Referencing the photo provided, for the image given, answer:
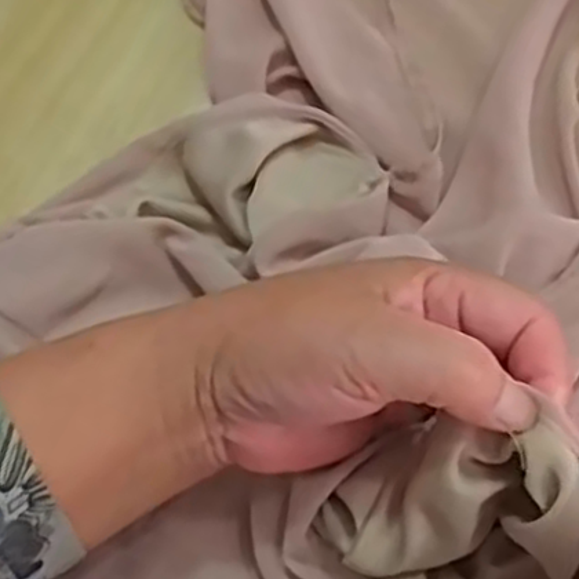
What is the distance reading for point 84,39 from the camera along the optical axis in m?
0.47

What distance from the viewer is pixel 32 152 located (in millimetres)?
445

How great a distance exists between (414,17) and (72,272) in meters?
0.21

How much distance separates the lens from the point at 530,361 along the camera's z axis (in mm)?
266

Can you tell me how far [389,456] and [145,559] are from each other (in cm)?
10.8

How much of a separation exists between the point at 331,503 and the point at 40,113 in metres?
0.25

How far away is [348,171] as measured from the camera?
39.8 centimetres

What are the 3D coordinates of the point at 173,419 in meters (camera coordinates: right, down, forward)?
(-0.035, 0.039, 0.281)

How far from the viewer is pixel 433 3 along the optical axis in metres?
0.46

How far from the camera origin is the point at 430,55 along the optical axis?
17.46 inches

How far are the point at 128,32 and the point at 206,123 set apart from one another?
86 millimetres

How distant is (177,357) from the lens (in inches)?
10.77

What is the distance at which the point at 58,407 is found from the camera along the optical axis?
0.28 meters

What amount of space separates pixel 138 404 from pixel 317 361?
0.196 ft

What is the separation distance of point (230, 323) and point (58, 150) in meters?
0.22

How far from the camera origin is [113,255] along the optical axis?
40.0 cm

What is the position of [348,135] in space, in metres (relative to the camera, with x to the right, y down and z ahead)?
(0.026, -0.068, 0.404)

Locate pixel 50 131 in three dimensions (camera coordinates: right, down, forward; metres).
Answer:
(-0.117, -0.077, 0.449)
